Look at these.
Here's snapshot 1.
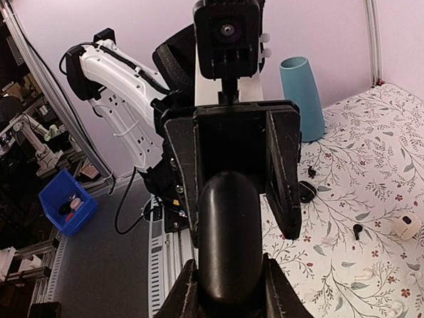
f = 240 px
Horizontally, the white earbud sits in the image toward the right.
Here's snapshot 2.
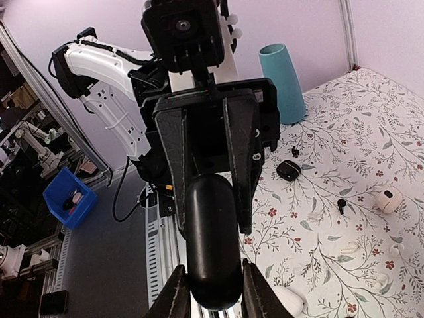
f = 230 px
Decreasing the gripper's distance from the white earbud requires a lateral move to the right.
